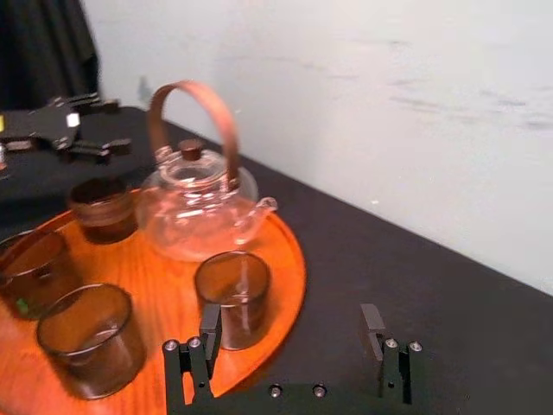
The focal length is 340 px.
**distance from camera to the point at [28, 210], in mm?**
~478 millimetres

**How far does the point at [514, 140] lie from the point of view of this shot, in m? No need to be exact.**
~0.34 metres

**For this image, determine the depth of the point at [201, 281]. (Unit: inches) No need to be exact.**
~12 inches

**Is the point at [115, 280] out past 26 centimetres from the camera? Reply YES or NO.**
YES

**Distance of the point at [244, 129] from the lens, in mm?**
~631 millimetres

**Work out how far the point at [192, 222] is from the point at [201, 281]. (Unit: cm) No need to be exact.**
~8 centimetres

